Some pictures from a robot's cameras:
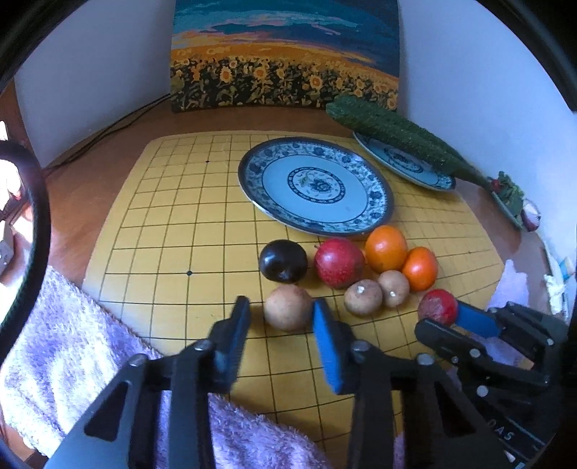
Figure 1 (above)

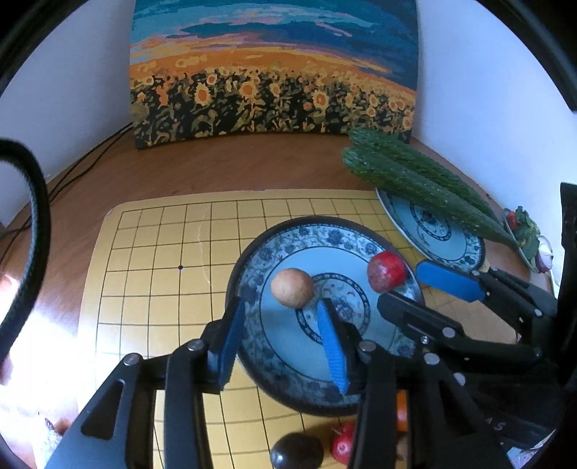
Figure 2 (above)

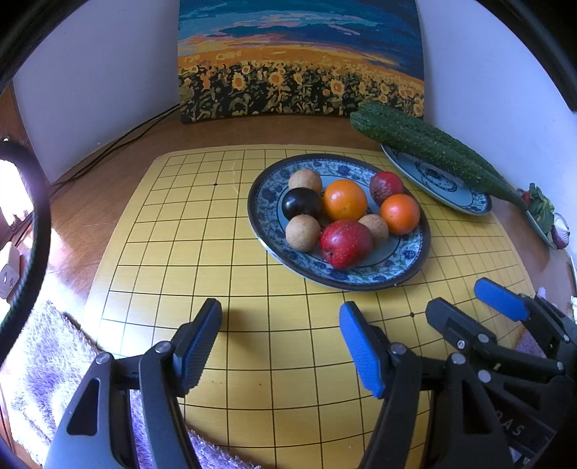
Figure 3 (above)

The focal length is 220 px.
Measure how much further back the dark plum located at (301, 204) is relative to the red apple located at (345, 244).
2.6 centimeters
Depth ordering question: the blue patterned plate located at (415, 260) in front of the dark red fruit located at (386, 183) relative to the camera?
Yes
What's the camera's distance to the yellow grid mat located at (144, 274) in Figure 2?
14.7 centimeters
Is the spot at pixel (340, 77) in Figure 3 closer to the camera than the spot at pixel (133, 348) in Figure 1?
No
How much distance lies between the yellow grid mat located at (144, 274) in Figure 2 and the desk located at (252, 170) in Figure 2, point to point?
15.9 centimeters
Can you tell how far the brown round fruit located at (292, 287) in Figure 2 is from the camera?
13.1 centimeters
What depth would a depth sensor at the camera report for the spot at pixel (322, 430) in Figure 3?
8.3 centimeters
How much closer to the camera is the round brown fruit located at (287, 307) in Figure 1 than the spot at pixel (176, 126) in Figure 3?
19.8 centimeters
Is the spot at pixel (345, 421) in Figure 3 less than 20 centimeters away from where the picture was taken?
Yes
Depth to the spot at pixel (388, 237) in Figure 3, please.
15.7 centimeters
